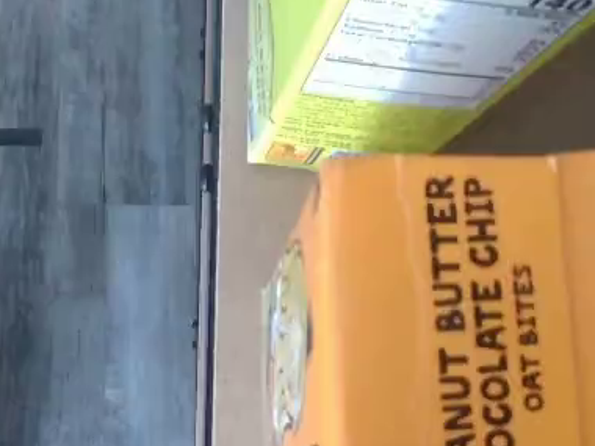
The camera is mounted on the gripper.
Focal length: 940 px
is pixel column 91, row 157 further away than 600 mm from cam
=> yes
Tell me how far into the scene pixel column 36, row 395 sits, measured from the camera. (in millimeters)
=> Somewhere near 952 mm.
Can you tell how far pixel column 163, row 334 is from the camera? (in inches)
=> About 38.5 in.
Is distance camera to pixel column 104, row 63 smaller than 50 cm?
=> no
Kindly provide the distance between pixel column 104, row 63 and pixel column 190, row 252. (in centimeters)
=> Straight line: 22.8 cm.
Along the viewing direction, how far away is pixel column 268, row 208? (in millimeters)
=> Around 283 mm.
